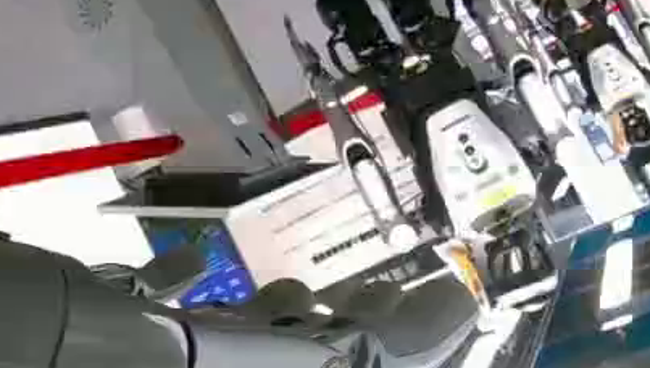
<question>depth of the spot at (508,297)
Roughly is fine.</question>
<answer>About 2.2 meters</answer>
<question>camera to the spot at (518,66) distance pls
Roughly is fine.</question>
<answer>About 2.2 meters</answer>
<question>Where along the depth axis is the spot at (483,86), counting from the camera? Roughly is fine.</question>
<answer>About 2.3 meters</answer>
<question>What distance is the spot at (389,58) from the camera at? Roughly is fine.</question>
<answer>About 2.2 meters</answer>
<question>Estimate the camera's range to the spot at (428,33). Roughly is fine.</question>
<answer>About 2.2 meters</answer>
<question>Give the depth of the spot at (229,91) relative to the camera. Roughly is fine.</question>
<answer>About 1.5 meters</answer>
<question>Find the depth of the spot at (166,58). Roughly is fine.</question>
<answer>About 1.4 meters</answer>
